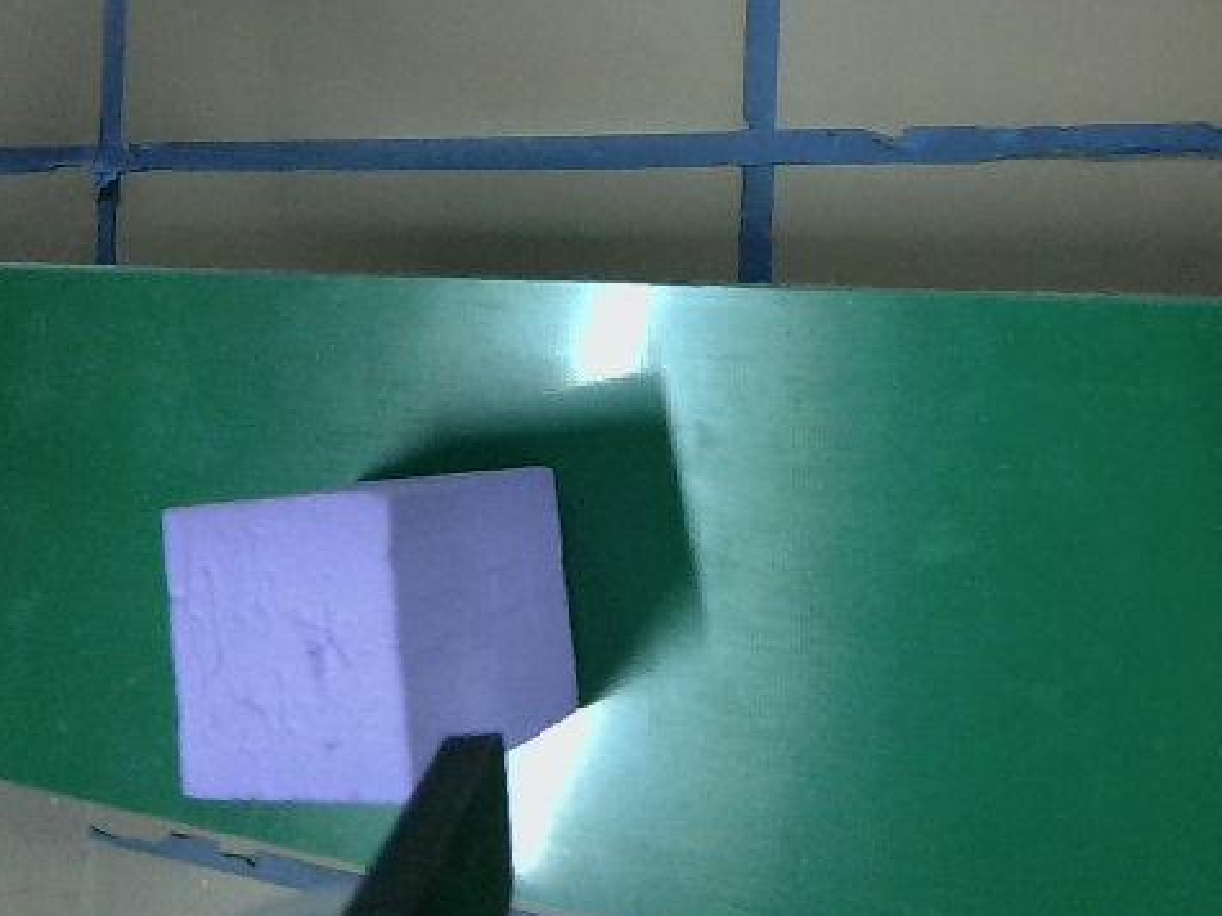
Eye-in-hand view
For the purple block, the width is 8.2 cm.
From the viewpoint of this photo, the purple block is 23.6 cm away.
